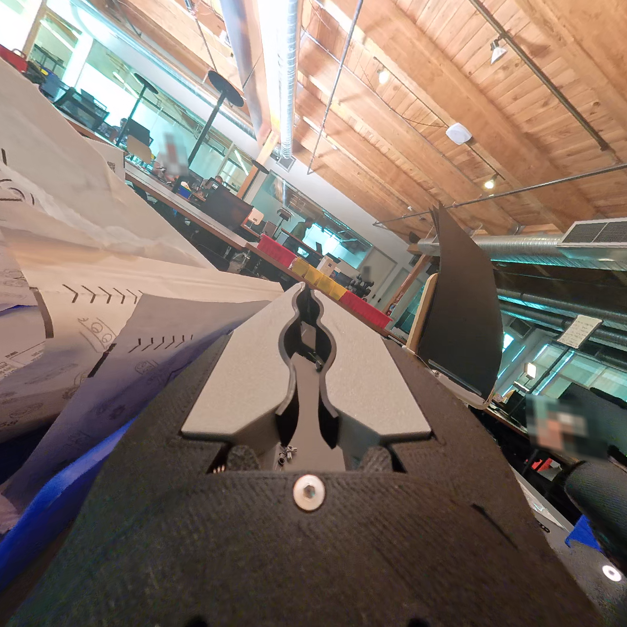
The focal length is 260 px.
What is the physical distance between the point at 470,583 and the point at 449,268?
65.9 cm

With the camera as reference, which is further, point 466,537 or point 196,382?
point 196,382

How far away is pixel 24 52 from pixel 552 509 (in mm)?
7947

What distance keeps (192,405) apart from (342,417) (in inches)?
1.59

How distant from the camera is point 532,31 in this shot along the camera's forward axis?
7.078ft

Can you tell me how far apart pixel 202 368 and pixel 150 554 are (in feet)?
0.151

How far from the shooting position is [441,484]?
0.055 metres

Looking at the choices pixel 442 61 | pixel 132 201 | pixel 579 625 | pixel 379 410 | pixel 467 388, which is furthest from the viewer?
pixel 442 61

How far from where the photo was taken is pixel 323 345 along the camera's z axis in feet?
0.338

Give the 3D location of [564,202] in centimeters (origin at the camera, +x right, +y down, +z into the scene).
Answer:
(313.7, -138.4, 328.4)

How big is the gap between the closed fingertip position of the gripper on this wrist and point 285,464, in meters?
0.209

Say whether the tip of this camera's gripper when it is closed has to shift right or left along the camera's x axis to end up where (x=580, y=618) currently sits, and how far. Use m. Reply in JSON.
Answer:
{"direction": "right", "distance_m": 0.040}

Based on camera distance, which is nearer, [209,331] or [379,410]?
[379,410]

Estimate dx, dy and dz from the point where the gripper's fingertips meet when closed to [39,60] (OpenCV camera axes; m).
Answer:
(-4.607, -4.230, 4.268)

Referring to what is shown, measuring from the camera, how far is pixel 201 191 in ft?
13.247

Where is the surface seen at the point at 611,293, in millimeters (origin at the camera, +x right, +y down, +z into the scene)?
(4732, -313, 4172)

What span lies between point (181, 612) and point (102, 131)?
5737 mm

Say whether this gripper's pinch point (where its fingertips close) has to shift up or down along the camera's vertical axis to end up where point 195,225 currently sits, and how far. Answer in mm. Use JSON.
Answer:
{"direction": "up", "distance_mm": 553}

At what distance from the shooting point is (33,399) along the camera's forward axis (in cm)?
12.4

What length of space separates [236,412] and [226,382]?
0.012 m

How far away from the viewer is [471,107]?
2.905 metres

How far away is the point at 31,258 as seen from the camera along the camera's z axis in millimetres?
87

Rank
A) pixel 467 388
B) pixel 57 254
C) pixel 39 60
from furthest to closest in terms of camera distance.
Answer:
1. pixel 39 60
2. pixel 467 388
3. pixel 57 254

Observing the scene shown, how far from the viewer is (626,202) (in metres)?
2.998

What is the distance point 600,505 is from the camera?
97 millimetres

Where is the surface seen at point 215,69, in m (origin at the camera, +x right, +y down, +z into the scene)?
(-1.831, -4.546, 4.892)

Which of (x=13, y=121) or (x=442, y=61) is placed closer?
(x=13, y=121)
